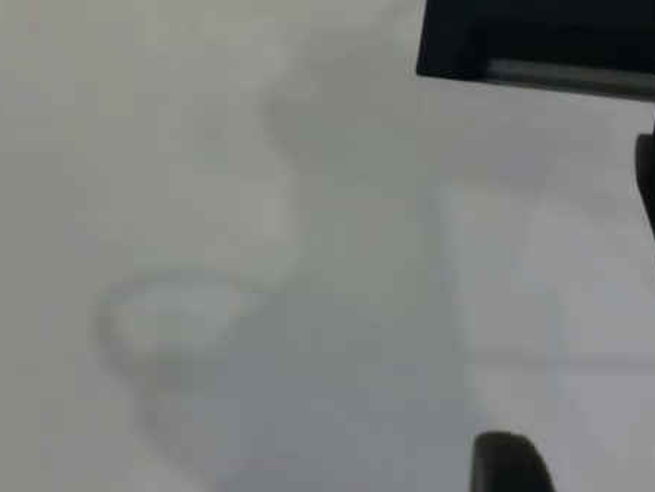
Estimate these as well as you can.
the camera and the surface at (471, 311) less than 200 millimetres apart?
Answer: no
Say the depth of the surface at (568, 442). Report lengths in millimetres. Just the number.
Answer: 341
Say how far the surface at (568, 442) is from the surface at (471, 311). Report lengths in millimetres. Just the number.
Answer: 63
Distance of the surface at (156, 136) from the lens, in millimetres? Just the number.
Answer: 371
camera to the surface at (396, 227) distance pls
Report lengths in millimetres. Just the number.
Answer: 374
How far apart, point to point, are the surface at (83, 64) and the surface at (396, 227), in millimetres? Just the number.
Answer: 147
